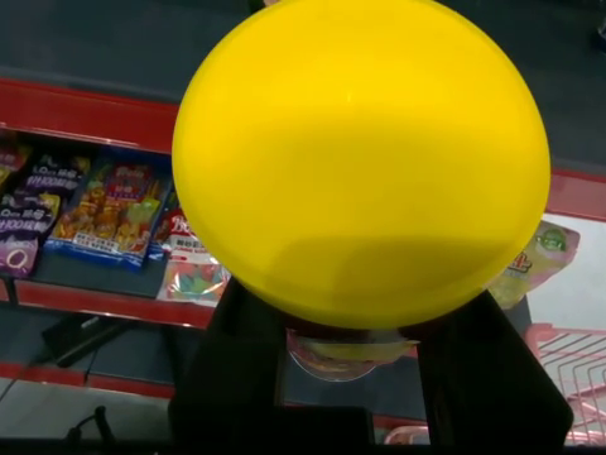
Pixel (0, 181) and pixel (9, 422) differ in depth, and the closer of them is pixel (0, 181).
Depth-wise, of pixel (191, 19) and pixel (77, 387), the nearer is pixel (191, 19).
Pixel (89, 431) sits 39.7 inches from the camera.
The camera is separated from pixel (87, 393) by 40.7 inches.
The distance between the camera and pixel (112, 364) comes out to 39.2 inches.
